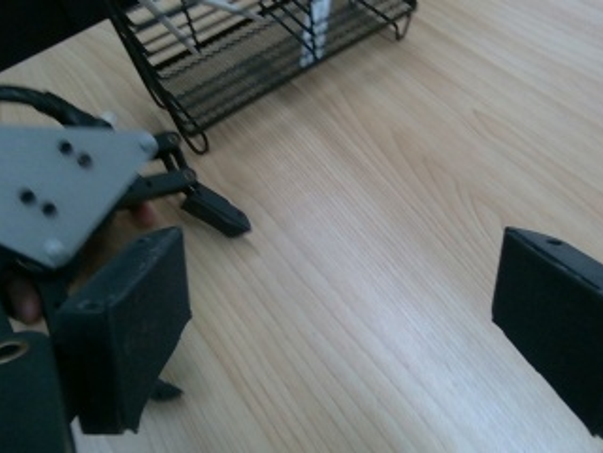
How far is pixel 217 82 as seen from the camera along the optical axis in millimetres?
331

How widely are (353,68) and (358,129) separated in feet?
0.21

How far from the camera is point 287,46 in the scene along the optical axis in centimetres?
34.2

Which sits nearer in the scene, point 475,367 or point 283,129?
point 475,367

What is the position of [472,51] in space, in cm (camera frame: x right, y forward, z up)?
(13.2, 31.5, 13.5)

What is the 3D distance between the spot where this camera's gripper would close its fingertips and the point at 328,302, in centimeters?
12.4

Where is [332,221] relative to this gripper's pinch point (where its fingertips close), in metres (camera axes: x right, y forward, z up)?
(0.010, 0.144, 0.009)

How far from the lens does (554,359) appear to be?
0.08m

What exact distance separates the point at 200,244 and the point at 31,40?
3.506 feet

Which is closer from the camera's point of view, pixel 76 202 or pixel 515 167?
pixel 76 202

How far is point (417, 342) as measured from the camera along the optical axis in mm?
213

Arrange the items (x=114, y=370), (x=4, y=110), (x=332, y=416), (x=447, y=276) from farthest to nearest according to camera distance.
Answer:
(x=4, y=110)
(x=447, y=276)
(x=332, y=416)
(x=114, y=370)

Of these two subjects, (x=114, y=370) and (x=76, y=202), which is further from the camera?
(x=76, y=202)

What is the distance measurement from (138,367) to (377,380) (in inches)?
6.31

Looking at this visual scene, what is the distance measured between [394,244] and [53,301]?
178mm

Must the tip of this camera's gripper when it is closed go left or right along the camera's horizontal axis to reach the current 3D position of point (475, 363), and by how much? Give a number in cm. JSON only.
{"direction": "right", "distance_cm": 7.8}

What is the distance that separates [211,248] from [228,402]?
0.09 m

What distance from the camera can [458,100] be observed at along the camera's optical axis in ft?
0.96

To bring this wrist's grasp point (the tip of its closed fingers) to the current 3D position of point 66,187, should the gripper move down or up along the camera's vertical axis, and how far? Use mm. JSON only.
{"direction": "up", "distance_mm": 20}

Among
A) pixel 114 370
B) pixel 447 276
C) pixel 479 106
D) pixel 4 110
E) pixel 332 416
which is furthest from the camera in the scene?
pixel 4 110

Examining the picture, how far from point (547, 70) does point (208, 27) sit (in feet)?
0.92

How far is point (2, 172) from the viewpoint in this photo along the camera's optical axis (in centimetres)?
14.1

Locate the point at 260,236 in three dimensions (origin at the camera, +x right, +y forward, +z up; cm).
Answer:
(-2.5, 25.8, -0.7)

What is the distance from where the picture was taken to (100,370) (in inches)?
2.56

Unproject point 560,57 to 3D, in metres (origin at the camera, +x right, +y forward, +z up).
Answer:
(0.193, 0.301, 0.126)

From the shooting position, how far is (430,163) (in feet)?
0.88

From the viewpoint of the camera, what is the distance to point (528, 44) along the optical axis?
1.024 ft
